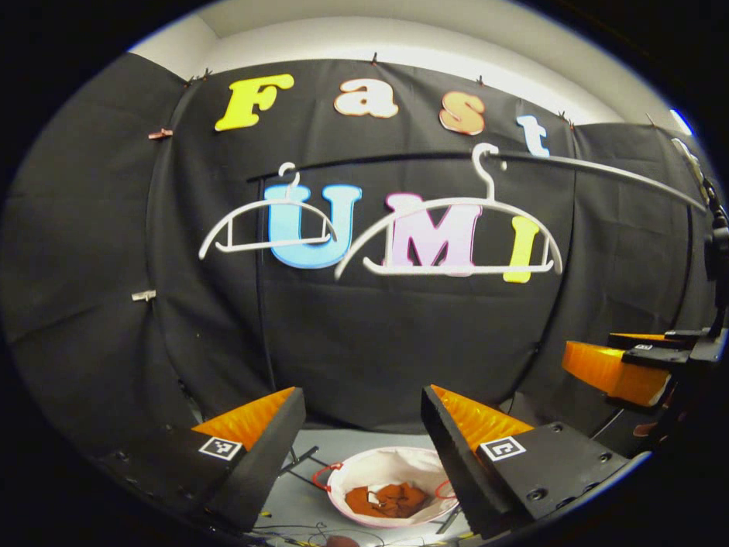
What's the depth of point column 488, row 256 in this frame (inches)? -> 35.4 in or so.
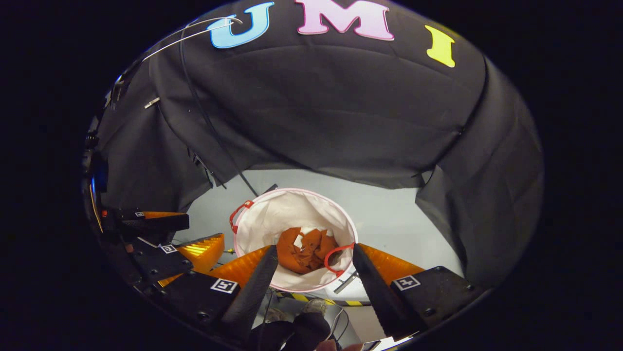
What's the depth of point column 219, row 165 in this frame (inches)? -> 39.3 in or so.
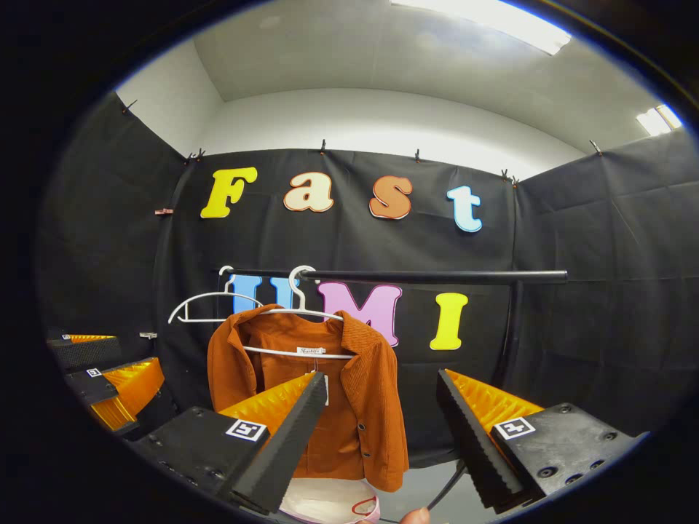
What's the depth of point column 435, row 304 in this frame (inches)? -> 39.4 in or so.
